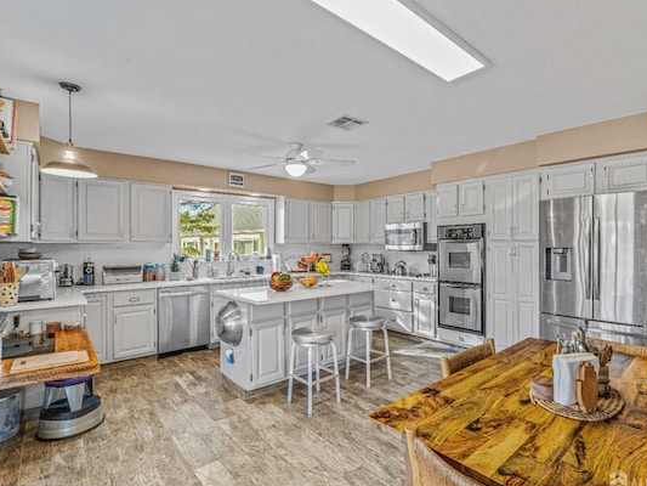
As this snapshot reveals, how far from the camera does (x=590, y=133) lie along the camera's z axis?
3.42 metres

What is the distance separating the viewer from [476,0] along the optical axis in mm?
1749

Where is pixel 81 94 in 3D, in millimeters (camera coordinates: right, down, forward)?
(-1884, -1167, 3017)

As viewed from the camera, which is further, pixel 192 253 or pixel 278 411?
pixel 192 253

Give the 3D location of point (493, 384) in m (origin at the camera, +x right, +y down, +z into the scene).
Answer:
(0.71, 0.59, 1.44)

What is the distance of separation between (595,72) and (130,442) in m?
4.16

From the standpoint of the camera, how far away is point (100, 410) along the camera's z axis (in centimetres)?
295

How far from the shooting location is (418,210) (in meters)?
5.67

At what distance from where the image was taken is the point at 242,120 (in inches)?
140

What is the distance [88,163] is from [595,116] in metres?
5.56

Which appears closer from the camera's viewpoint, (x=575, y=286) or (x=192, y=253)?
(x=575, y=286)

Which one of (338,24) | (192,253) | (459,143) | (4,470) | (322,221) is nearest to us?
(338,24)

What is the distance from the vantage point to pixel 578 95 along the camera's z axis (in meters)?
2.77

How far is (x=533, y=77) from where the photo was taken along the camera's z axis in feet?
8.20

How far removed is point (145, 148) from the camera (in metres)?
4.60

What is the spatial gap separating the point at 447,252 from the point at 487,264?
582 millimetres

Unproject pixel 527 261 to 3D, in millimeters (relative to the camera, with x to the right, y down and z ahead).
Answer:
(2362, 218, 4006)

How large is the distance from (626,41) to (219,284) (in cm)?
482

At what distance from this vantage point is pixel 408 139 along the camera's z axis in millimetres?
4030

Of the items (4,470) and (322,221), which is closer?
(4,470)

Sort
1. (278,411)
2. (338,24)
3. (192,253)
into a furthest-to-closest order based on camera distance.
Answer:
(192,253), (278,411), (338,24)

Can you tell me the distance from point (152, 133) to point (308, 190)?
3.09 m

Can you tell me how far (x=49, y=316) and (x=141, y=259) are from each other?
6.66ft
